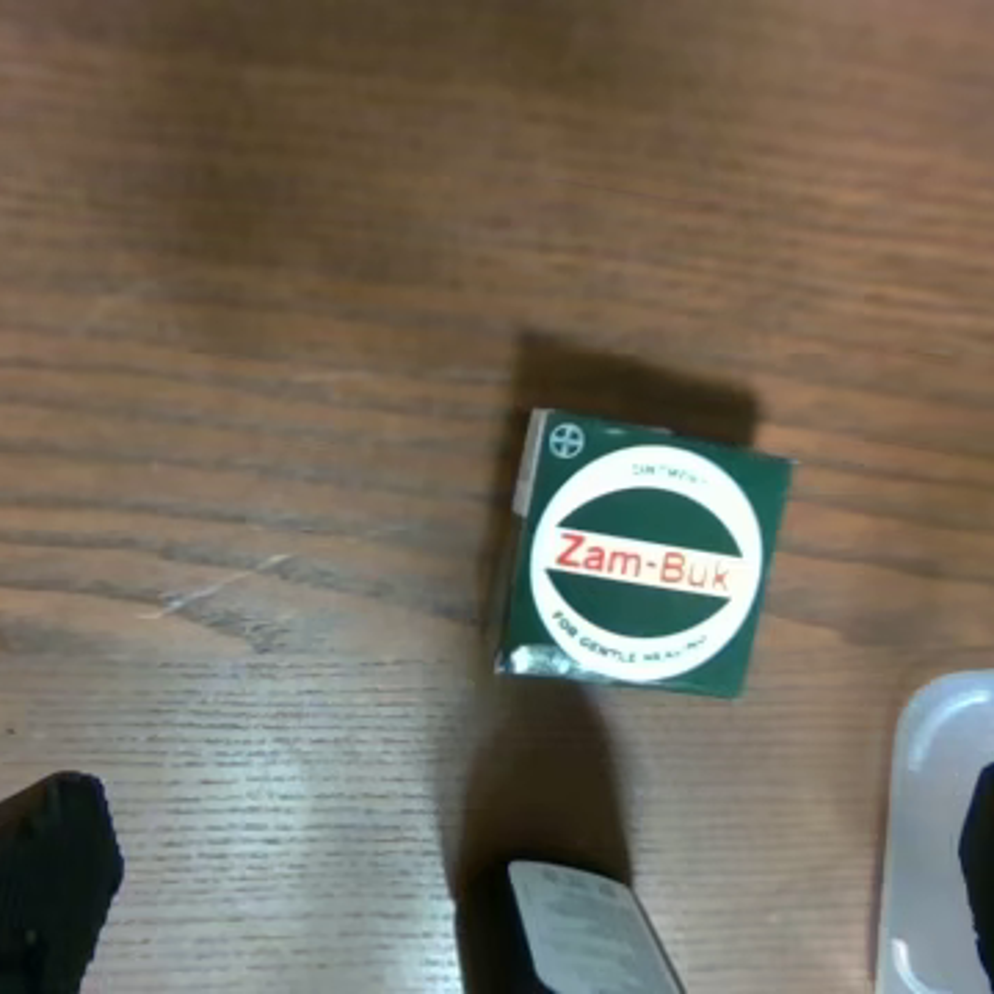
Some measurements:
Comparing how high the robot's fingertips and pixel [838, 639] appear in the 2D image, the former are lower.
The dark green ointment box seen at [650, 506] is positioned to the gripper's right.
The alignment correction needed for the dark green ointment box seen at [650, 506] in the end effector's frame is 1.2 inches right and 0.8 inches down.
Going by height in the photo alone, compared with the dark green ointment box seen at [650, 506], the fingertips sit lower.
